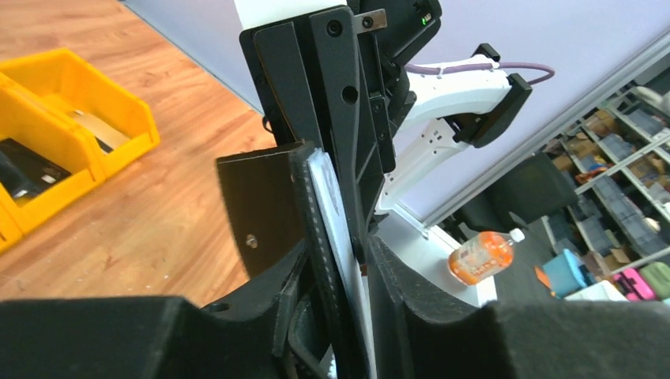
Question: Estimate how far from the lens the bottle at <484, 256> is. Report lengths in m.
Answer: It's about 0.862 m away.

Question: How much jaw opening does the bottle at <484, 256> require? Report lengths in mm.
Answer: About 107 mm.

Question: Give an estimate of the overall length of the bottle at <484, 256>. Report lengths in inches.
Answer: Around 8.2 in, longest side.

